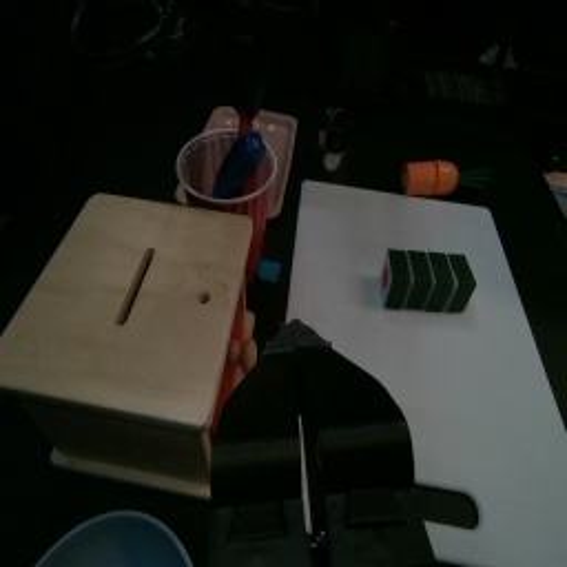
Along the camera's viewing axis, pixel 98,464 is 11 in out.
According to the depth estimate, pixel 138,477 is 10 in from the camera.
